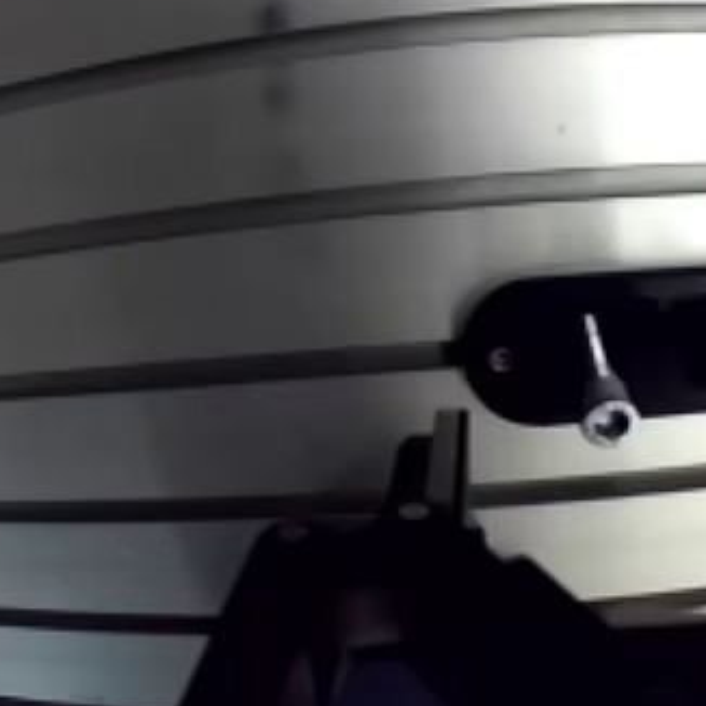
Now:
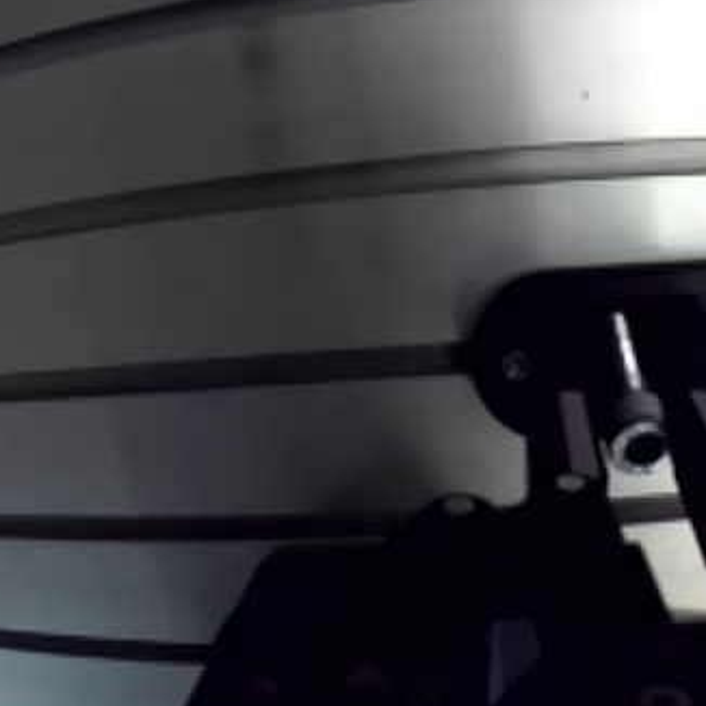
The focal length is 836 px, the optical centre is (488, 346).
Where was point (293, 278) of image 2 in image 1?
[306, 286]
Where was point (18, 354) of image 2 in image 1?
[53, 354]
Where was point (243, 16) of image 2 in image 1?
[263, 57]
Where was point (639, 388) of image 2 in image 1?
[608, 377]
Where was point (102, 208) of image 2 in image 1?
[134, 224]
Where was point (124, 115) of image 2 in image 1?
[156, 142]
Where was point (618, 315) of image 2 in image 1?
[588, 316]
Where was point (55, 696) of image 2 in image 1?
[75, 674]
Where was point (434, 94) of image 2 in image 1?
[430, 127]
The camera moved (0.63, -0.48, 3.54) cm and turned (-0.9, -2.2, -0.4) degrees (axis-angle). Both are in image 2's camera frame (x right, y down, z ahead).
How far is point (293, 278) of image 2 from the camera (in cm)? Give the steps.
Same point in image 1: (306, 286)
Lens distortion: small
Corrected for the turn = (306, 286) rotated by (0.9, 2.2, 0.4) degrees = (340, 272)
Parallax in x = 340 − 293 = 47 px
Pixels from centre = 340 − 488 = -148 px
Depth = (focal length × move right − pixels from centre × move ahead) ÷ parallax = (836 × 0.63 − (-148) × 3.54) ÷ 47 = (526.68 − (-523.92)) ÷ 47 = 1050.6 ÷ 47 = 22.4 cm
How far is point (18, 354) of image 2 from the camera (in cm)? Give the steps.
Same point in image 1: (53, 354)
Lens distortion: too large to triangulate
Estimated depth ≈ 22.7 cm
